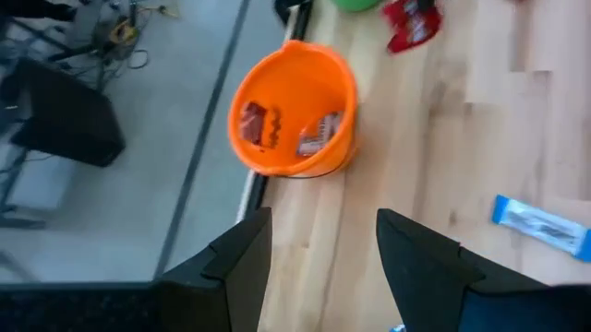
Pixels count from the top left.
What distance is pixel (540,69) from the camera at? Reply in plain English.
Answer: That's 365 mm.
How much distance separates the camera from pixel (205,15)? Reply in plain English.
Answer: 2142 mm from the camera.
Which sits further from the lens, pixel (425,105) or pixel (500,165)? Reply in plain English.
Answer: Looks like pixel (425,105).
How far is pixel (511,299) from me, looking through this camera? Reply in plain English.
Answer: It's 48 mm away.
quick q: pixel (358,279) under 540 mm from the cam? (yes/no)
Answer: Yes.
